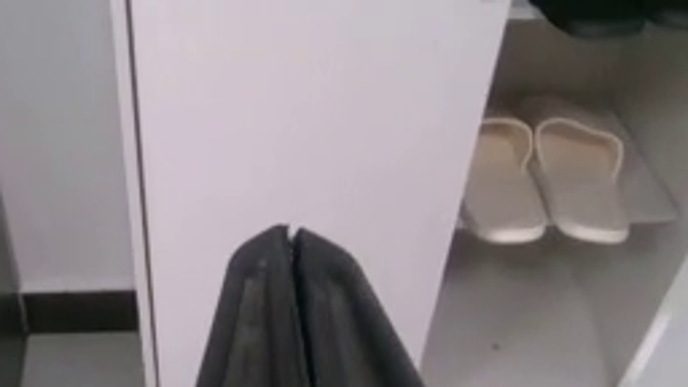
The camera sees the closed door at (302, 44) at a depth of 67.8 centimeters.
The camera is separated from pixel (36, 149) by 106.4 centimeters.
Comparing pixel (173, 170) and pixel (606, 278), the more distant object is pixel (606, 278).
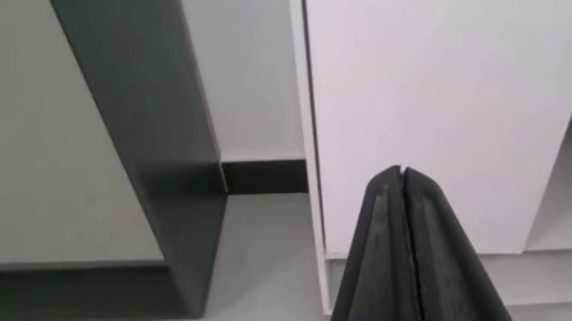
The camera sees pixel (82, 283) at a depth of 82.7 centimeters.
The camera is separated from pixel (282, 117) by 91.8 centimeters.
Comparing pixel (216, 297) and pixel (162, 69), the more distant object is pixel (216, 297).
